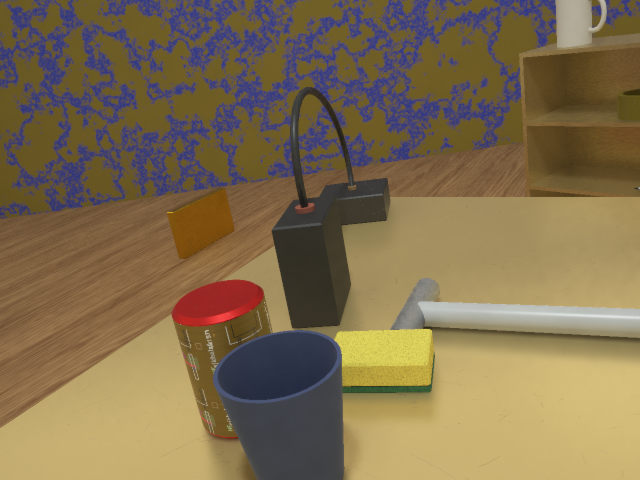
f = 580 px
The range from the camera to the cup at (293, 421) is 355 millimeters.
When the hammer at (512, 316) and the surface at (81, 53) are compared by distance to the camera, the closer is the hammer at (512, 316).
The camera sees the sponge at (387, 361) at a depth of 484 millimeters.
